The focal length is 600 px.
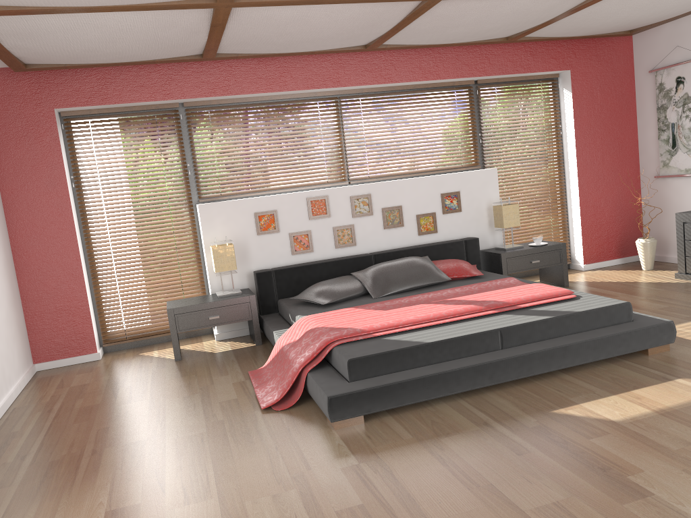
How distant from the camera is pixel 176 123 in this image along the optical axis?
527 cm

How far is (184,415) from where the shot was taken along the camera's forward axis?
139 inches

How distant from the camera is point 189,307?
474 cm

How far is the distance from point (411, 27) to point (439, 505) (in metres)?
3.62

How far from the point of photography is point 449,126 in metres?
6.08

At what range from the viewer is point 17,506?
2.65m

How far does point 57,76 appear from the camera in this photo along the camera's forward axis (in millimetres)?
4811

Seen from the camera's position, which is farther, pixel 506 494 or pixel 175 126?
pixel 175 126

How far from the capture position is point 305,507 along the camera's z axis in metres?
2.36

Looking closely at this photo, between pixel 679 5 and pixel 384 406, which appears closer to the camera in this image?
pixel 384 406

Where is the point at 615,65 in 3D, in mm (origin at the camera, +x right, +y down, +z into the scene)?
(2840, -2036, 6303)

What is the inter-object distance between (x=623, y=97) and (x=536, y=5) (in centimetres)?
252

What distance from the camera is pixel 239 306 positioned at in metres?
4.86

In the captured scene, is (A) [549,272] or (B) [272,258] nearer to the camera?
(B) [272,258]

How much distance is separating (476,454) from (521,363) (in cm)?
85

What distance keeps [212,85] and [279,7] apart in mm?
1582

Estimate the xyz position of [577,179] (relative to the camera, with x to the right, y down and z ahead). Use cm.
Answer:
(244, -84, 630)

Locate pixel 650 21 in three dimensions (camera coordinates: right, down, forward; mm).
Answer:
(2730, -2131, 5362)

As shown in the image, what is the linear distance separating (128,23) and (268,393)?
240 centimetres

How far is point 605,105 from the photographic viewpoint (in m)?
6.31

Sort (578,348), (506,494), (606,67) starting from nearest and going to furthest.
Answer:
(506,494)
(578,348)
(606,67)

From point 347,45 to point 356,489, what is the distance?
3.77 meters

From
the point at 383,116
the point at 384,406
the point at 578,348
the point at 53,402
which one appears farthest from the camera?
the point at 383,116
